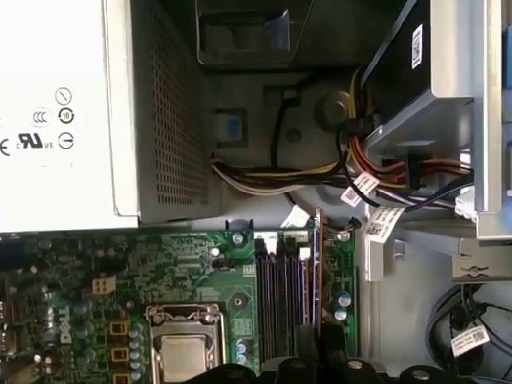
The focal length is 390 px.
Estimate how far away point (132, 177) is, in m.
0.120
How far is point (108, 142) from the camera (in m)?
0.119
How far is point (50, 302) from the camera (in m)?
0.267
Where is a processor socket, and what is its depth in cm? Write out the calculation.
Position in the image: (187, 331)
Endpoints: (152, 349), (225, 341)
Apparent span = sqrt((225 - 152)^2 + (349 - 341)^2) = 73 px
Real span: about 5.0 cm
Depth = focal length * real span / apparent span = 390 * 5.0 / 73 = 26.7 cm
